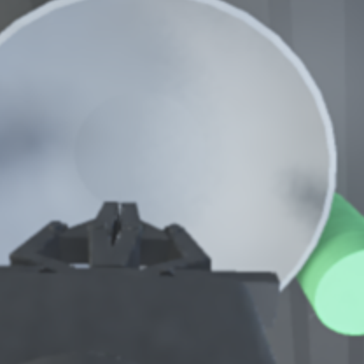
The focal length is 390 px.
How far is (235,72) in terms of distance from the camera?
7.72 inches

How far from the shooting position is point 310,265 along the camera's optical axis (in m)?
0.216

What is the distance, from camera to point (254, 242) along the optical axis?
232 mm

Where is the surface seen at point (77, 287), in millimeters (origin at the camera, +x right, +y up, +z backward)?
(-28, -27, -105)

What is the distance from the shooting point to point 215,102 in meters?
0.217

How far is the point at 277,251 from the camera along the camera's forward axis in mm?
222

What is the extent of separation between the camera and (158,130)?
225 millimetres

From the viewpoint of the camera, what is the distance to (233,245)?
0.238 m

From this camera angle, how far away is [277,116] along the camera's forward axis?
0.662 feet

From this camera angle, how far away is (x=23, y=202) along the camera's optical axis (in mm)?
217
